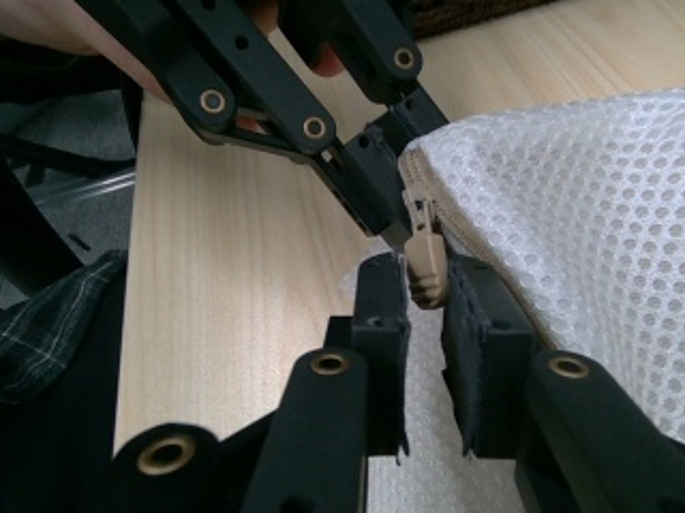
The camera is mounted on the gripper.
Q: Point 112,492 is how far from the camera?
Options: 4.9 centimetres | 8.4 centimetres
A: 4.9 centimetres
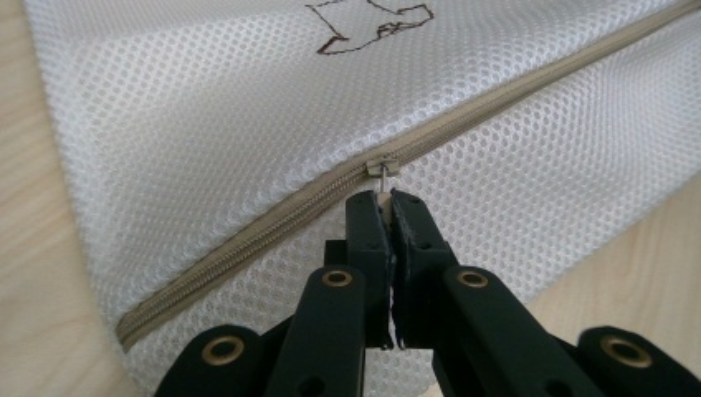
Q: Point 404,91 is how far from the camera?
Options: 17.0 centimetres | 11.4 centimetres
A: 11.4 centimetres
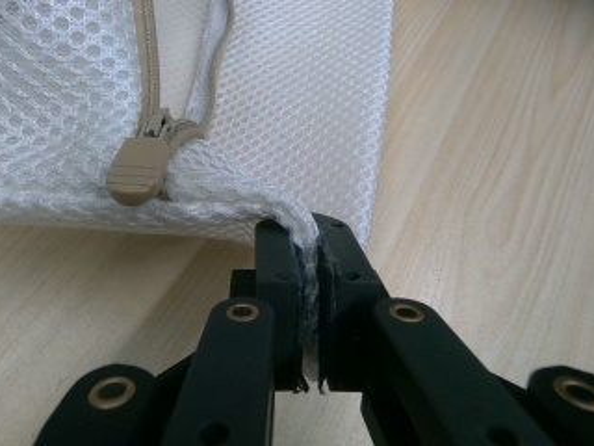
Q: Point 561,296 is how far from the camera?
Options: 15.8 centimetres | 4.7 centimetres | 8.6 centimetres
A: 15.8 centimetres
